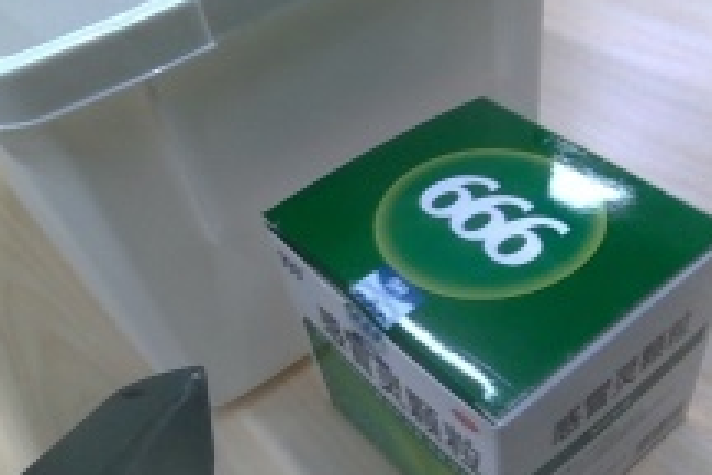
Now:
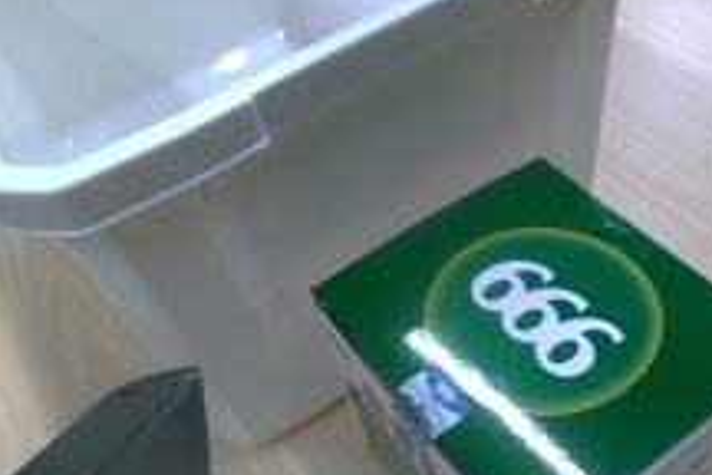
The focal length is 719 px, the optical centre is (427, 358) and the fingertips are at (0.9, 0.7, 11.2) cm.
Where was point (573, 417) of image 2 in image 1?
[524, 298]
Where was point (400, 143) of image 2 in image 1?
[344, 72]
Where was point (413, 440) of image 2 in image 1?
[368, 342]
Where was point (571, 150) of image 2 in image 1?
[513, 95]
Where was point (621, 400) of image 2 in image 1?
[569, 280]
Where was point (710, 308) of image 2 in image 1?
[650, 202]
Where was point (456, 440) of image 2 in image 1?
[410, 325]
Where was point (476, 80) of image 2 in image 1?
[414, 12]
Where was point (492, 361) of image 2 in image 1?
[442, 257]
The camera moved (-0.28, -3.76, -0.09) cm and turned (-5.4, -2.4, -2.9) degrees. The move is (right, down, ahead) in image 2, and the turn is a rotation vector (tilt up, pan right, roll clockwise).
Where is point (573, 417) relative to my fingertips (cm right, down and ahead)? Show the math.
Match in image 1: (524, 298)
Lens distortion: small
With the camera's turn undone = (524, 298) rotated by (5.4, 2.4, 2.9) degrees = (561, 234)
Disparity in y = 234 - 417 = -183 px
Pixels from centre = 234 - 358 = -124 px
Depth = (focal length * move down - pixels from centre * move ahead) / disparity = (719 * (-3.76) - (-124) * (-0.09)) / (-183) = (-2703.44 - 11.16) / (-183) = -2714.6 / (-183) = 14.8 cm
Right of the camera = (x - centre x) * depth / focal length = (573 - 427) * 14.8 / 719 = 3.0 cm
Down from the camera = (y - centre y) * depth / focal length = (417 - 358) * 14.8 / 719 = 1.2 cm
Offset = (right, down, depth) - fingertips = (3.0, 1.2, 14.8) - (0.9, 0.7, 11.2) = (2.1, 0.5, 3.6) cm
Would the fingertips close on that exact spot? no
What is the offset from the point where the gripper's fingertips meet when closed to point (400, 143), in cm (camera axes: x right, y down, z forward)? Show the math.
Match in image 1: (344, 72)
Lens distortion: small
With the camera's turn undone = (344, 72) rotated by (5.4, 2.4, 2.9) degrees = (388, -12)
Disparity in y = -12 - 143 = -155 px
Pixels from centre = -12 - 358 = -370 px
Depth = (focal length * move down - pixels from centre * move ahead) / disparity = (719 * (-3.76) - (-370) * (-0.09)) / (-155) = (-2703.44 - 33.3) / (-155) = -2736.74 / (-155) = 17.7 cm
Right of the camera = (x - centre x) * depth / focal length = (400 - 427) * 17.7 / 719 = -0.7 cm
Down from the camera = (y - centre y) * depth / focal length = (143 - 358) * 17.7 / 719 = -5.3 cm
Offset = (right, down, depth) - fingertips = (-0.7, -5.3, 17.7) - (0.9, 0.7, 11.2) = (-1.6, -6.0, 6.5) cm
Would the fingertips close on that exact spot? no
